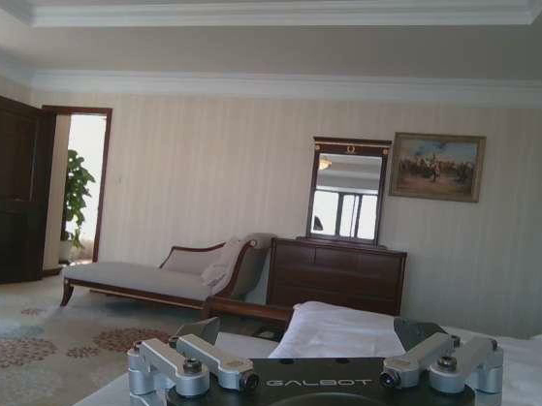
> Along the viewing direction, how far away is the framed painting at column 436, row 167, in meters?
Roughly 3.514 meters.
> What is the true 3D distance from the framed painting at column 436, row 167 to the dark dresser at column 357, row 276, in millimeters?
Roughly 1295 millimeters.
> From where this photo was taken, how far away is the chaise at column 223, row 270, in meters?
Roughly 3.313 meters.
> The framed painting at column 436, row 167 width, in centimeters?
Roughly 78.9 centimeters.
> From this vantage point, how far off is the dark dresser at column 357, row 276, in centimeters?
Roughly 320.8 centimeters.
